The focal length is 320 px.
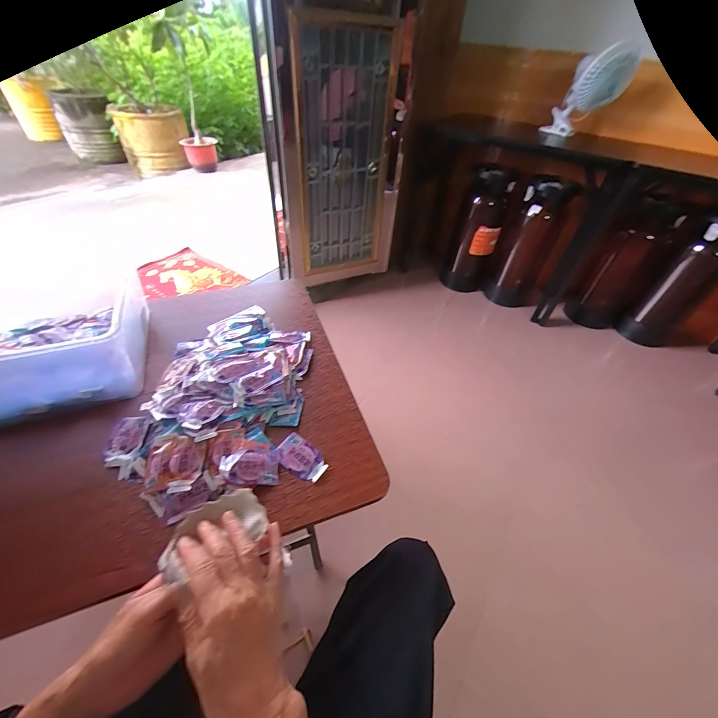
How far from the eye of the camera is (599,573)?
1318mm

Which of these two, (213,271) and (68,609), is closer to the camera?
(68,609)

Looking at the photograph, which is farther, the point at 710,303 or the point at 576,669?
the point at 710,303

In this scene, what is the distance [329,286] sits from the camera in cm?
167.3

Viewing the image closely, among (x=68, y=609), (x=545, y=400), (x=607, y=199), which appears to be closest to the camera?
(x=68, y=609)

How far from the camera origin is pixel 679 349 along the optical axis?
1.630 m

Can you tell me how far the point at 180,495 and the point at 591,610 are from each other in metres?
1.645

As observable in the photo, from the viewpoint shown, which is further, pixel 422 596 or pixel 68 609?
pixel 422 596

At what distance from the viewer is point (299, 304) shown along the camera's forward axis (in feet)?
2.428

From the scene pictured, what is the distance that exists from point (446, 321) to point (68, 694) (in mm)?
1851

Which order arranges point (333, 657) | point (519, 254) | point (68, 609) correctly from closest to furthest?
point (68, 609), point (333, 657), point (519, 254)

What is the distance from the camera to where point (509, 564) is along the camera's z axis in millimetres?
1377

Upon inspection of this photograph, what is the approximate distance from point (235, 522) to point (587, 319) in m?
1.946

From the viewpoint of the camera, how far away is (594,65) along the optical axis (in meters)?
1.144

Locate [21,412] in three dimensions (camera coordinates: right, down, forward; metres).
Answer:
(-0.502, 0.080, 0.481)

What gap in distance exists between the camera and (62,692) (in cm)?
25.2

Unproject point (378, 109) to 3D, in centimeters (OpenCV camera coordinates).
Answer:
(7.6, -94.3, 122.3)

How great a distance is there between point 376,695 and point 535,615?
1263 mm

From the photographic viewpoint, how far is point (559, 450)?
5.661 ft

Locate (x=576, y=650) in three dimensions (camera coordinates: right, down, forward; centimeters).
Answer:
(80.1, 107.4, 119.2)

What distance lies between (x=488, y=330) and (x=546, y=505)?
3.101ft

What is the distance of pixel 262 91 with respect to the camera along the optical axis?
1091mm

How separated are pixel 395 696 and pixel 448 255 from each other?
1.765m
